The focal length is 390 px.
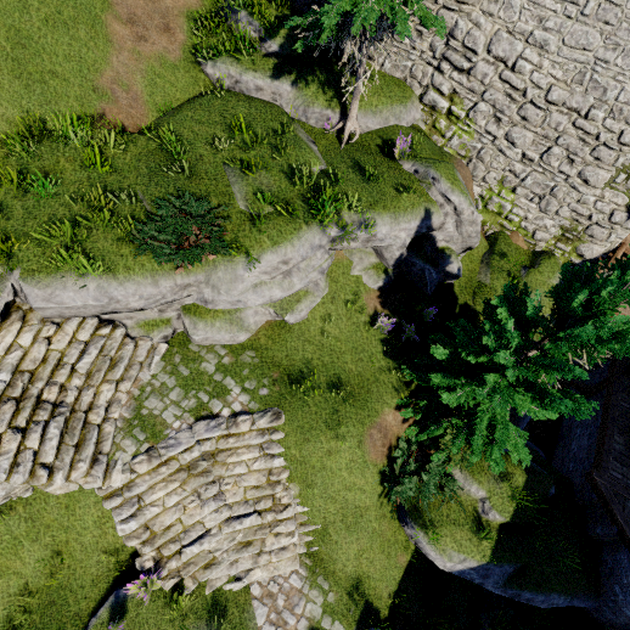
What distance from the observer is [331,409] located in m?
10.3

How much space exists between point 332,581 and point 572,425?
1127 cm

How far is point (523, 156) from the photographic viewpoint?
12.4 m

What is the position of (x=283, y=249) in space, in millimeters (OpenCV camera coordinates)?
(-724, -1608, 9614)

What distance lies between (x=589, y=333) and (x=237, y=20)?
1332cm

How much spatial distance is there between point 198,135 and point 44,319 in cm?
626

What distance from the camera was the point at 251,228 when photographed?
980 centimetres

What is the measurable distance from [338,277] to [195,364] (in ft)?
15.3

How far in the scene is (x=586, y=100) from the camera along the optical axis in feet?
35.3

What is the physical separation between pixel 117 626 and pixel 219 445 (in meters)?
3.91

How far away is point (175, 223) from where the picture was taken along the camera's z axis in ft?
29.6

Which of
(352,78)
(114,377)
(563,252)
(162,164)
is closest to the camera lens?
(114,377)

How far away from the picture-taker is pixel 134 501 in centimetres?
926

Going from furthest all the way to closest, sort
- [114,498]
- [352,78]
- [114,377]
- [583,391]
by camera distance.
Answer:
[583,391]
[352,78]
[114,377]
[114,498]

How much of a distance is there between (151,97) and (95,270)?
6200 millimetres

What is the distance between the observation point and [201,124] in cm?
1148

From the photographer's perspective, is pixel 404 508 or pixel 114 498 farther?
pixel 404 508

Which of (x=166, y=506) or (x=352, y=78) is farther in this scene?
(x=352, y=78)

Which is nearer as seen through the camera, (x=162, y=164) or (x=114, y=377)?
(x=114, y=377)

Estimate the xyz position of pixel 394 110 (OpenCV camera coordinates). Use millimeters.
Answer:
(2621, -6653, 12295)

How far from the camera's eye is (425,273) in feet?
38.3

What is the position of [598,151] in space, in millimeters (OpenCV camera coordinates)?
(8826, -5073, 11308)

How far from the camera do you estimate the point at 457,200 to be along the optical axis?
10839 mm
